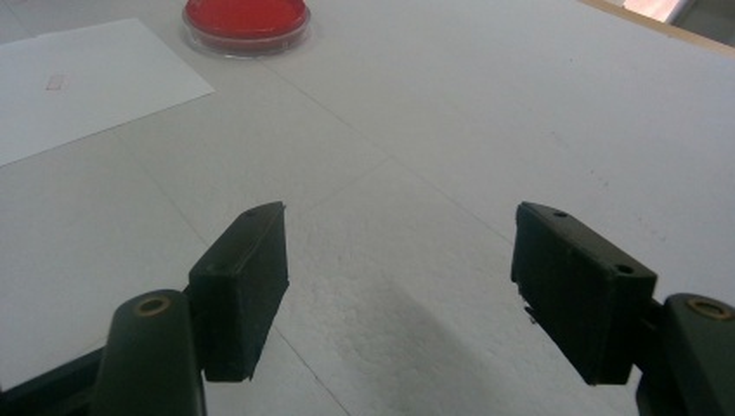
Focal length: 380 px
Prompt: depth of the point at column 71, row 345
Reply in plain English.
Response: Seen from the camera, the point at column 71, row 345 lies at a depth of 4.5 inches.

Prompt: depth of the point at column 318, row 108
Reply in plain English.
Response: Seen from the camera, the point at column 318, row 108 lies at a depth of 8.0 inches.

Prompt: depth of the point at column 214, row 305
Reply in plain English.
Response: Seen from the camera, the point at column 214, row 305 lies at a depth of 2.6 inches.

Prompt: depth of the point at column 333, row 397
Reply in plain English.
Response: Seen from the camera, the point at column 333, row 397 lies at a depth of 4.4 inches.

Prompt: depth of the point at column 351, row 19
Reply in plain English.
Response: Seen from the camera, the point at column 351, row 19 lies at a depth of 10.9 inches.

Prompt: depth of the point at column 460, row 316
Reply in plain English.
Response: Seen from the camera, the point at column 460, row 316 lies at a depth of 5.2 inches.

